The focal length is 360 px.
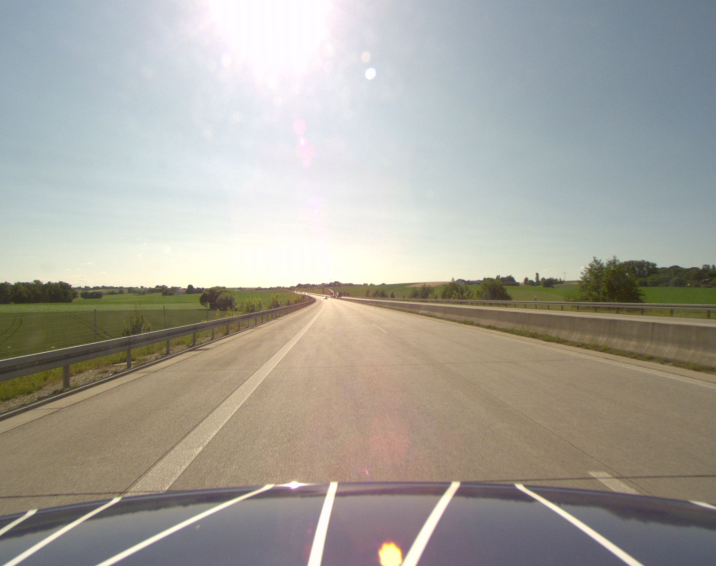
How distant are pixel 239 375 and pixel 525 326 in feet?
34.4

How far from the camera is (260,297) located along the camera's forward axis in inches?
1986

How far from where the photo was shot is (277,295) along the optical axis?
225ft

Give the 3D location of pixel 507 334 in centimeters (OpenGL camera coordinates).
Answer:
(559, -199, -1399)

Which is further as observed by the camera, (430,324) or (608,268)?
(608,268)

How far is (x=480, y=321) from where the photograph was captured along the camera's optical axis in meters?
17.5

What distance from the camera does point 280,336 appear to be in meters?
15.4

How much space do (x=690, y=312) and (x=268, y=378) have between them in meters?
26.7

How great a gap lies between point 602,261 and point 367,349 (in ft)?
111

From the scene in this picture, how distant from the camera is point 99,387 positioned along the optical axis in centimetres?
669

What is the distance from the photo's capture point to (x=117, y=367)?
8866 mm

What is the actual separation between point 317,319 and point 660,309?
76.1ft

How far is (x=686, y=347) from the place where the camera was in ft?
24.8

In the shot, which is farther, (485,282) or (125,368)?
(485,282)

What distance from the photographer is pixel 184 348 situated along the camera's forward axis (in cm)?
1204

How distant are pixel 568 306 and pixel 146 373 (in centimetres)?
3660

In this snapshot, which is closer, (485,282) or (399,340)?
(399,340)

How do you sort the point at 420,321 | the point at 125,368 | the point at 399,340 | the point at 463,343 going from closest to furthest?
the point at 125,368, the point at 463,343, the point at 399,340, the point at 420,321

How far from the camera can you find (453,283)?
7460 cm

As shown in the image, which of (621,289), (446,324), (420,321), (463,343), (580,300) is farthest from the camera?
(580,300)

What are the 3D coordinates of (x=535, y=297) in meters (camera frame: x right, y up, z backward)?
(17.11, -1.50, -36.26)

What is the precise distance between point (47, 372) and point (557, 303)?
35398mm

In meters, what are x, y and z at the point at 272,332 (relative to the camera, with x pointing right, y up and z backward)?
(-4.27, -2.45, -17.44)
